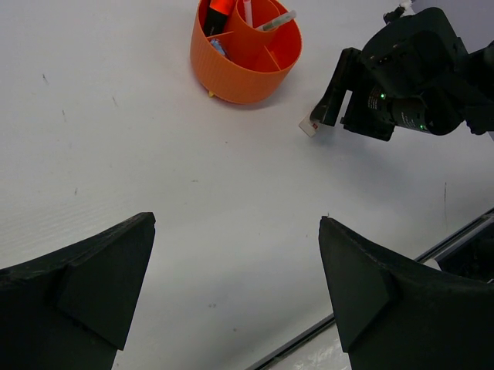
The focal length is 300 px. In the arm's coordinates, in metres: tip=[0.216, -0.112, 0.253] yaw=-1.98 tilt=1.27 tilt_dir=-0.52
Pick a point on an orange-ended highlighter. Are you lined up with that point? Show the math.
Orange-ended highlighter: pixel (214, 22)
Going straight down, the gripper lands at: (175, 269)
Error right in the picture ≈ 0.012 m
Error up in the picture ≈ 0.309 m
Picture right, in the arm's axes = (cos(yaw), sin(yaw)) = (cos(-1.98), sin(-1.98)) = (-0.398, -0.917)
Picture up, in the arm's axes = (-sin(yaw), cos(yaw)) = (0.917, -0.398)
Move = error right * picture right + error up * picture up = 0.012 * (-0.398, -0.917) + 0.309 * (0.917, -0.398) = (0.279, -0.134) m
New position = tip + move = (0.216, -0.112) + (0.279, -0.134) = (0.495, -0.246) m
Distance to move = sqrt(0.279^2 + (-0.134)^2) = 0.310 m
Lined up (within 0.02 m)? 0.310 >= 0.02, so no
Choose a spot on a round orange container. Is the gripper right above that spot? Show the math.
Round orange container: pixel (261, 58)
Going straight down, the gripper lands at: (175, 269)
Error right in the picture ≈ 0.079 m
Error up in the picture ≈ 0.274 m
Picture right, in the arm's axes = (cos(yaw), sin(yaw)) = (cos(-1.98), sin(-1.98)) = (-0.398, -0.917)
Picture up, in the arm's axes = (-sin(yaw), cos(yaw)) = (0.917, -0.398)
Move = error right * picture right + error up * picture up = 0.079 * (-0.398, -0.917) + 0.274 * (0.917, -0.398) = (0.220, -0.181) m
New position = tip + move = (0.216, -0.112) + (0.220, -0.181) = (0.436, -0.293) m
Distance to move = sqrt(0.220^2 + (-0.181)^2) = 0.285 m
Lined up (within 0.02 m)? 0.285 >= 0.02, so no
